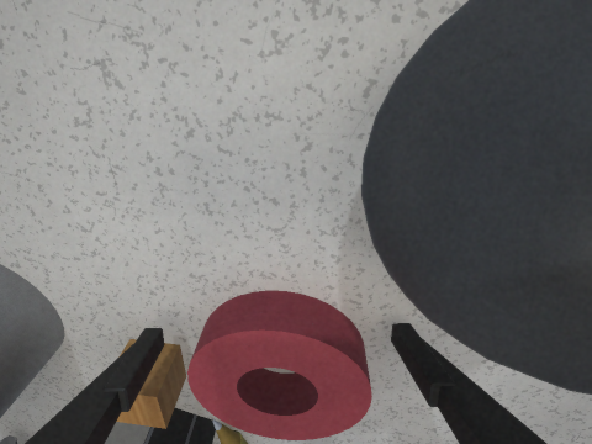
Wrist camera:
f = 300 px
1. How far apart, point to point, are the ball at <534, 189> and the point at <352, 306>? (Unit: centimetres) Number only.
9.5
2. quick q: the ball at <534, 189> farther from cam than the point at <215, 295>? Reply YES or NO.
NO
3. i need the depth for the point at <110, 215>
(Unit: centimetres) Number only.
10.4
4. Straight-line distance, the cube at <158, 390> to the point at <202, 269>? (Unit: centimetres) Number only.
5.4
5. Looking at this photo, would you say the point at <107, 125> is nearer to the camera than the point at <202, 269>? Reply YES or NO.
YES
6. Estimate depth: the cube at <158, 390>. (Unit: centimetres) Number only.
11.9
